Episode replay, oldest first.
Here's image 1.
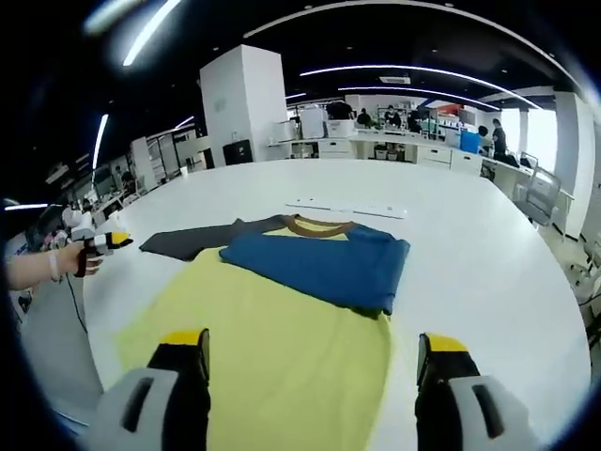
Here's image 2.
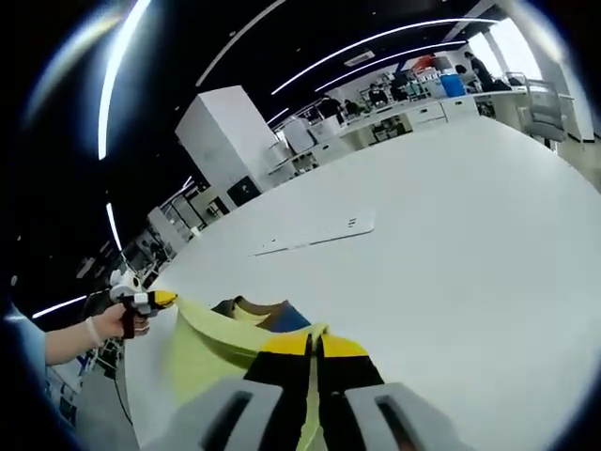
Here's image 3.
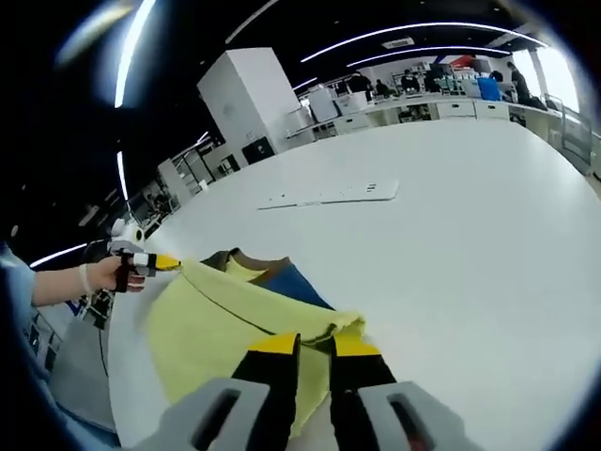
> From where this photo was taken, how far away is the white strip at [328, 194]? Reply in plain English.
About 34.0 centimeters from the camera.
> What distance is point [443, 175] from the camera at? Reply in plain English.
I'd estimate 24.9 centimeters.
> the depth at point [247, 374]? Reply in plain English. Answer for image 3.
It's roughly 6.5 centimeters from the lens.
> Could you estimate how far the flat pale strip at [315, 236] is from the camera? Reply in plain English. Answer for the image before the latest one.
Roughly 37.0 centimeters from the viewpoint.
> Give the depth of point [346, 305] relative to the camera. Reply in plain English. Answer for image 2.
I'd estimate 20.7 centimeters.
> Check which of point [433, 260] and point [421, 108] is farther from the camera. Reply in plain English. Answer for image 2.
Probably point [421, 108].
